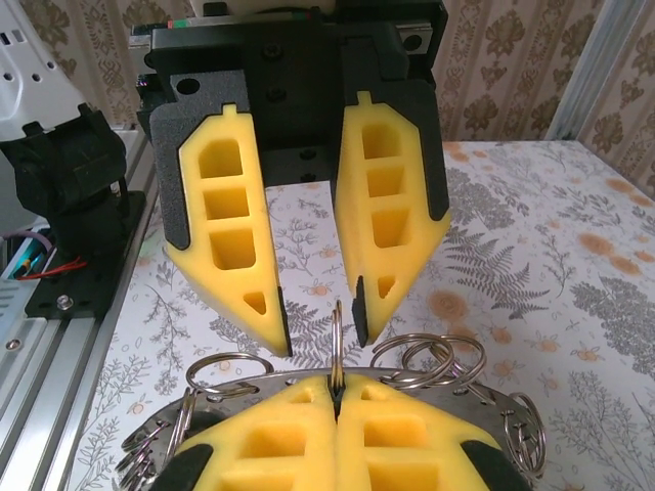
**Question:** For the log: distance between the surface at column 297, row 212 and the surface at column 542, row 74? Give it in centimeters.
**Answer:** Approximately 54.5 cm

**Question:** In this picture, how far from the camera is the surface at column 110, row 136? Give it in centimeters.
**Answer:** Approximately 36.8 cm

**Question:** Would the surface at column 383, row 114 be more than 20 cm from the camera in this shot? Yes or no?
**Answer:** No

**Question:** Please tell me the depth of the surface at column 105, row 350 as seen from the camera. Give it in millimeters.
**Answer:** Approximately 350 mm

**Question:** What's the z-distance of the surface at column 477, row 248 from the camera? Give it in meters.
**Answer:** Approximately 0.478 m

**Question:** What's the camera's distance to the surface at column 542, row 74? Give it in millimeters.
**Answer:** Approximately 717 mm

